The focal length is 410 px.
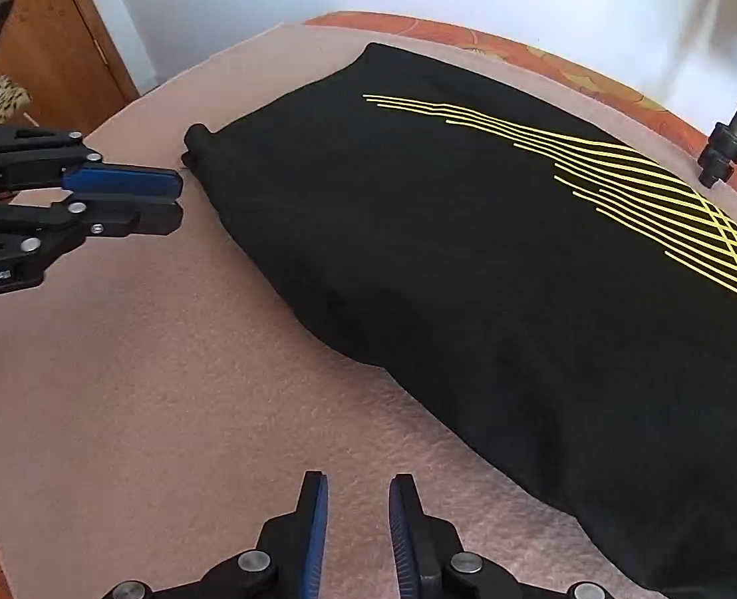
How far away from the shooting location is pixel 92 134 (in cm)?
36.7

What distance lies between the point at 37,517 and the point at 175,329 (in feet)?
0.41

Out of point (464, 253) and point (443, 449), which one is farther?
point (464, 253)

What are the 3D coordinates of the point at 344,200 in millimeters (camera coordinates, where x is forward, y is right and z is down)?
(207, -12, -52)

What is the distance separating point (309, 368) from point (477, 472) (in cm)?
7.8

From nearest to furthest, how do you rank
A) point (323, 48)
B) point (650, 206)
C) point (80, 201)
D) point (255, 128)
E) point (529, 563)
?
point (529, 563)
point (80, 201)
point (650, 206)
point (255, 128)
point (323, 48)

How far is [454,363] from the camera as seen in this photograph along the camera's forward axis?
5.75 inches

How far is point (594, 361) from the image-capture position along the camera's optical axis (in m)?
0.14

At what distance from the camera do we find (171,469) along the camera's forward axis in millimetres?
143

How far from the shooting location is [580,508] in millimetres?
113

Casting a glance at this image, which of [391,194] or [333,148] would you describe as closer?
[391,194]

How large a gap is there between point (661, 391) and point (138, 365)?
0.23 m

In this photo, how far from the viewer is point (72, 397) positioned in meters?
0.17

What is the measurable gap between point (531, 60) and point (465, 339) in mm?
338

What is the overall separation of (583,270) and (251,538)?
0.18 meters

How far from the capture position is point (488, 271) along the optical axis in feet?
0.56

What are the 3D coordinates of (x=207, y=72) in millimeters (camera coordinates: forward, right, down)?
(401, -180, -276)

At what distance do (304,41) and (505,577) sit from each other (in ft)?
1.67

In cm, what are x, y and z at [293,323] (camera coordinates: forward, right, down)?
(17.7, -3.3, 1.0)

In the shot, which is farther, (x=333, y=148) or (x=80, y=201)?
(x=333, y=148)

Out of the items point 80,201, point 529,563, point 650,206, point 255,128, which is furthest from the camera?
point 255,128

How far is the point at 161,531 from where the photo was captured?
0.420ft

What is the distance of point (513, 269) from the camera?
170mm
